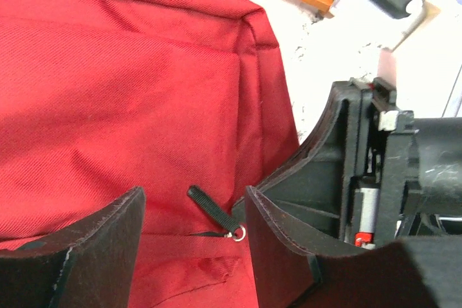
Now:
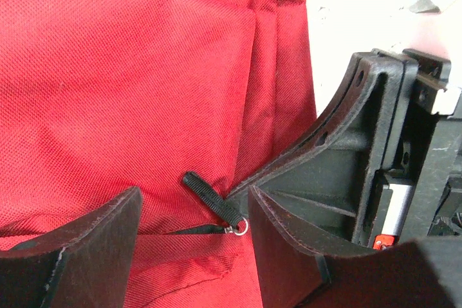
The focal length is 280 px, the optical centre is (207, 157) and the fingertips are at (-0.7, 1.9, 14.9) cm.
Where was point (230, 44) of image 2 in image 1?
[220, 81]
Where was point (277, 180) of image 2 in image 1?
[274, 189]
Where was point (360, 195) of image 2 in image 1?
[340, 199]
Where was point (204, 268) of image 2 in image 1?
[208, 272]
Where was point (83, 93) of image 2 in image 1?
[106, 123]
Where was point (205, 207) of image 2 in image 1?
[207, 217]
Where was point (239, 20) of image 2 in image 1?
[226, 62]
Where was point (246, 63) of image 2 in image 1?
[235, 96]
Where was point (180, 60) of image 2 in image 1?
[181, 95]
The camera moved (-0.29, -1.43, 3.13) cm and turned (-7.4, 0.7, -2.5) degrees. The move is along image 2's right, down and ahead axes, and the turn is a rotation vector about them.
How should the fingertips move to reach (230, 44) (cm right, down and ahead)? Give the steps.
Same point in image 1: (220, 81)
Lens distortion: small
With the camera's turn undone = (220, 81) rotated by (7.4, -0.7, 2.5) degrees = (221, 41)
Disparity in x = 221 - 230 = -9 px, too small to triangulate
Estimated depth ≈ 16.1 cm
Right of the camera = (x - centre x) * depth / focal length = (230 - 207) * 16.1 / 280 = 1.3 cm
Down from the camera = (y - centre y) * depth / focal length = (44 - 157) * 16.1 / 280 = -6.5 cm
Offset = (right, down, depth) - fingertips = (1.3, -6.5, 16.1) - (-0.7, 1.9, 14.9) = (2.0, -8.4, 1.2) cm
Between the fingers? no
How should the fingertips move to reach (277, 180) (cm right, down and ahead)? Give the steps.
Same point in image 1: (274, 189)
Lens distortion: small
With the camera's turn undone = (274, 189) rotated by (7.4, -0.7, 2.5) degrees = (269, 155)
Disparity in y = 155 - 180 = -25 px
Pixels from centre = 155 - 157 = -2 px
Depth = (focal length * move down - pixels from centre * move ahead) / disparity = (280 * (-1.43) - (-2) * 3.13) / (-25) = (-400.4 - (-6.26)) / (-25) = -394.14 / (-25) = 15.8 cm
Right of the camera = (x - centre x) * depth / focal length = (277 - 207) * 15.8 / 280 = 4.0 cm
Down from the camera = (y - centre y) * depth / focal length = (180 - 157) * 15.8 / 280 = 1.3 cm
Offset = (right, down, depth) - fingertips = (4.0, 1.3, 15.8) - (-0.7, 1.9, 14.9) = (4.7, -0.6, 0.9) cm
Between the fingers? maybe
